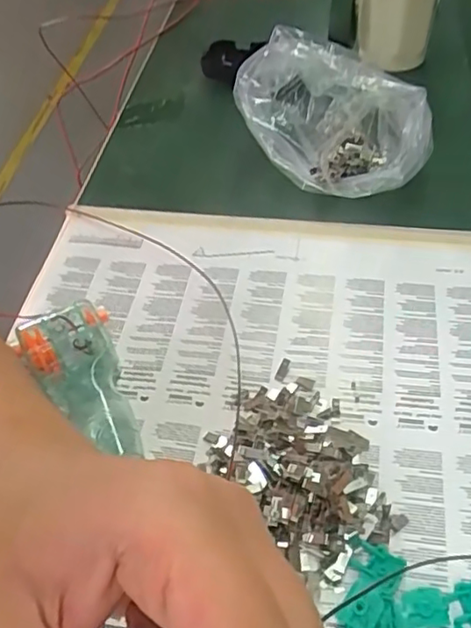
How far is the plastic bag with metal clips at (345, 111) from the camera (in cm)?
49.0
